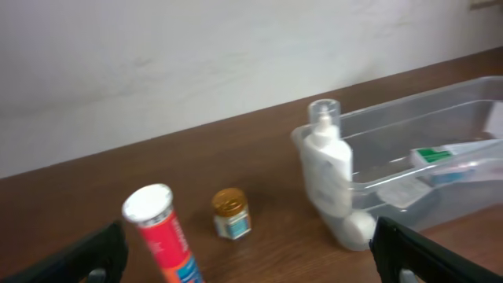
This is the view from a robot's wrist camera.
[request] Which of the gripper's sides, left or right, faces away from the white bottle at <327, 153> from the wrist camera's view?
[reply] Left.
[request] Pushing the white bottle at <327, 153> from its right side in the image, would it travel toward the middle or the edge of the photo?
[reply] The middle.
